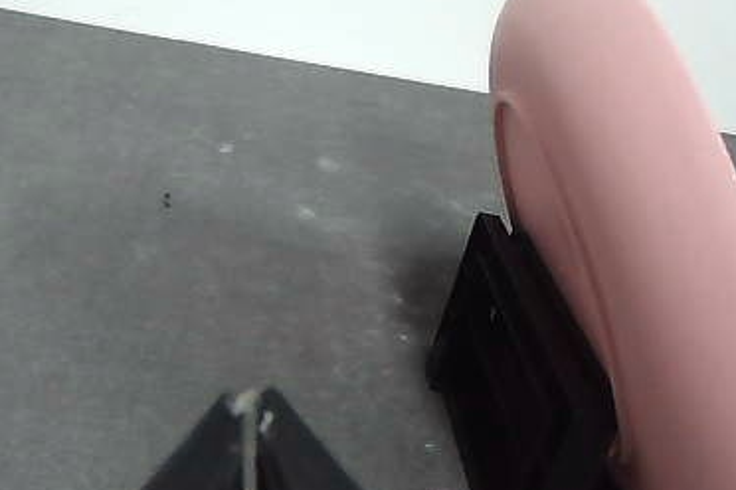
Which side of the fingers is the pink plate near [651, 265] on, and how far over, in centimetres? Right by 9.2 cm.
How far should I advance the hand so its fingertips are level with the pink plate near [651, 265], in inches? 3.4 in.
